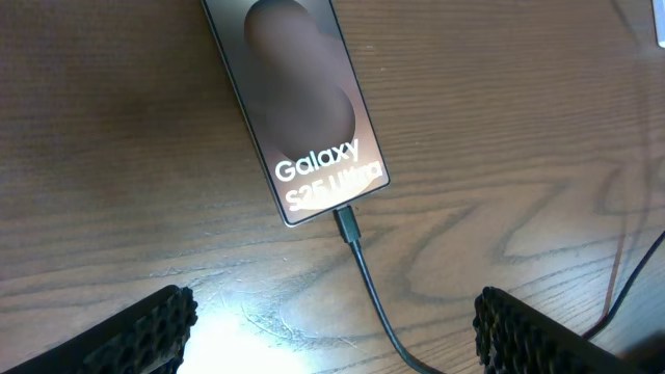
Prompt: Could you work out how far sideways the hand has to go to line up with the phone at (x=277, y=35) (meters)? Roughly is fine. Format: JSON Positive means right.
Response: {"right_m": -0.03}

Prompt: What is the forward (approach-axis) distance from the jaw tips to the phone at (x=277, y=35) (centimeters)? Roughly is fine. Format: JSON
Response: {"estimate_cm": 15}

